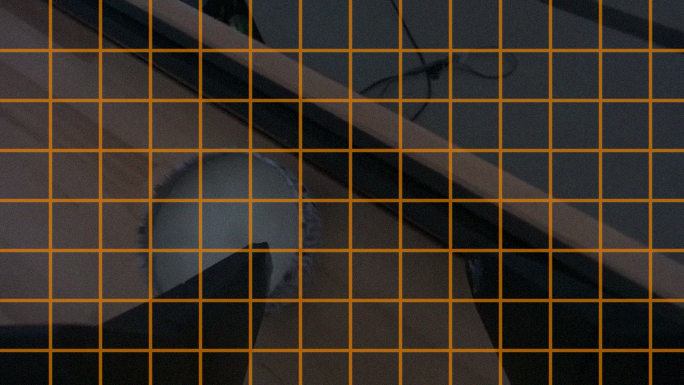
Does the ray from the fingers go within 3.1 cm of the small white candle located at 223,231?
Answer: No.
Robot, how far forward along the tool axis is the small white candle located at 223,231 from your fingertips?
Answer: The small white candle located at 223,231 is 1.3 cm ahead.
